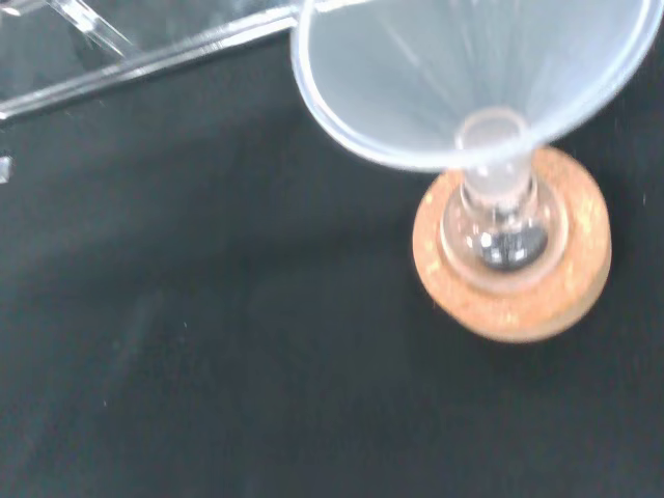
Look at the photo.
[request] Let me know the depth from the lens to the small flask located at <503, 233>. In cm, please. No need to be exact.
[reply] 25 centimeters
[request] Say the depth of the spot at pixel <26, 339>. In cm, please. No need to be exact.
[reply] 39 centimeters
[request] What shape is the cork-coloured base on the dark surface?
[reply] Round, like a ring or disc
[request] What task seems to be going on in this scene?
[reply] Setting up a funnel in a flask
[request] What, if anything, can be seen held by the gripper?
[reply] Nothing visible; no gripper in view
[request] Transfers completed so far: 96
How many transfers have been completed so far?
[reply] So far, 96 transfers have been completed.
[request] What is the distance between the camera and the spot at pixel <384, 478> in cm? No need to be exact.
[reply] 28 centimeters
